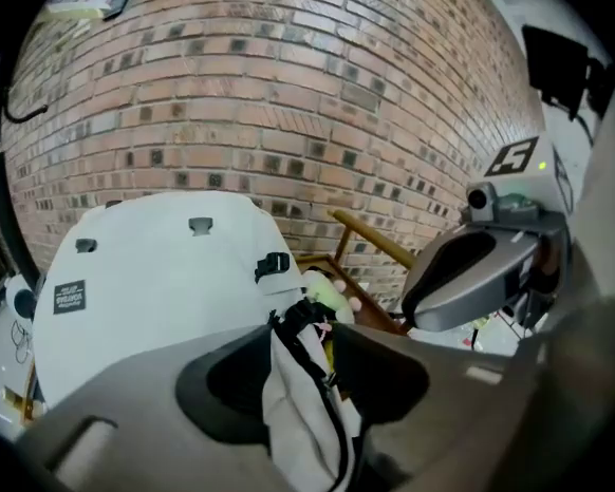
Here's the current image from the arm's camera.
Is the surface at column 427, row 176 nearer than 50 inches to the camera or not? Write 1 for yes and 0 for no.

1

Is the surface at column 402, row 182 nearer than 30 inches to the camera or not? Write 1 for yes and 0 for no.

1

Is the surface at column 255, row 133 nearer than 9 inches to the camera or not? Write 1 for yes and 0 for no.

0

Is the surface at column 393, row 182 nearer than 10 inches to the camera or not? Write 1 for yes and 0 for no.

0

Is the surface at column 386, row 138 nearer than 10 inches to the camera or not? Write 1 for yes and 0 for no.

0

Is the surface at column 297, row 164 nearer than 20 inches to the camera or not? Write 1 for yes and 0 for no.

1

